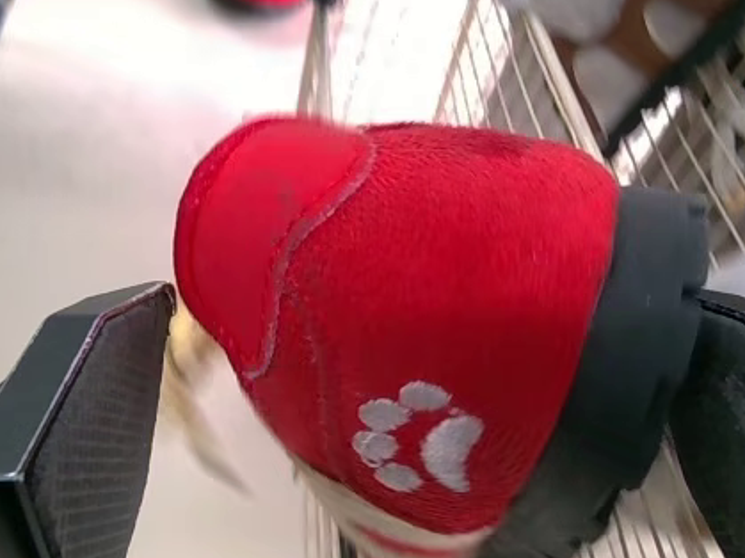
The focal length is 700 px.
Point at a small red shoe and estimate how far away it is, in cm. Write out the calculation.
Position in the image: (456, 318)
Edge pixels: (210, 332), (665, 402)
Size in the image = √((665 − 210)² + (402 − 332)²) = 460 px
Real size ≈ 5.6 cm
Distance = focal length × real size / size in the image = 700 × 5.6 / 460 = 8.5 cm
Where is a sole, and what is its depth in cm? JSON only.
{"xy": [601, 448], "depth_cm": 7.9}
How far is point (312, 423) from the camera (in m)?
0.092
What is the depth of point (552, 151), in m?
0.086
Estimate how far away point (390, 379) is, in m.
0.082
